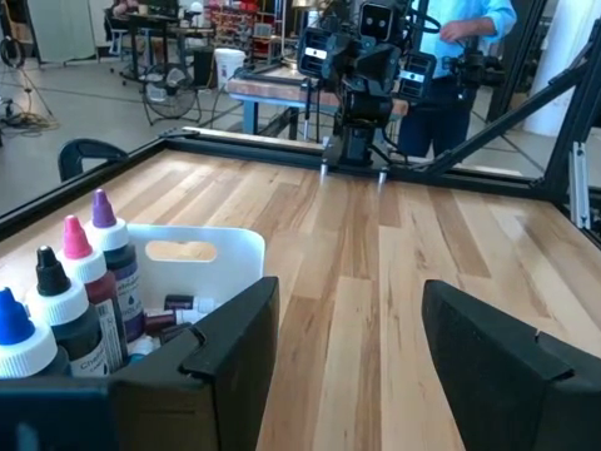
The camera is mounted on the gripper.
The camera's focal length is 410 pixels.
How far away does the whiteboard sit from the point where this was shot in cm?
342.9

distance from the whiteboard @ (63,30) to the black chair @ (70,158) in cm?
371.0

